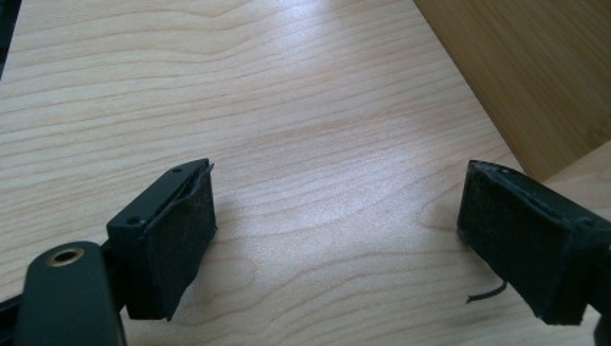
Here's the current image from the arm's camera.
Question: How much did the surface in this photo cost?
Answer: Can't tell from the photo.

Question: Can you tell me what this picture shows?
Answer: Two dark gripper jaws are spread apart over a pale wood-grain surface, with a browner wooden surface in the top right corner.

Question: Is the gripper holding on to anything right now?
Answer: No, there is nothing between its jaws.

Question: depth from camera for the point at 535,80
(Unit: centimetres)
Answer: 9.5cm

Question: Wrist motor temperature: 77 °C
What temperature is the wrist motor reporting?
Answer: 77 °C

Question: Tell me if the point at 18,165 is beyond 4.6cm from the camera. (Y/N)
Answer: Y

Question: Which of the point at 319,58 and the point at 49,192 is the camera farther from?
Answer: the point at 319,58

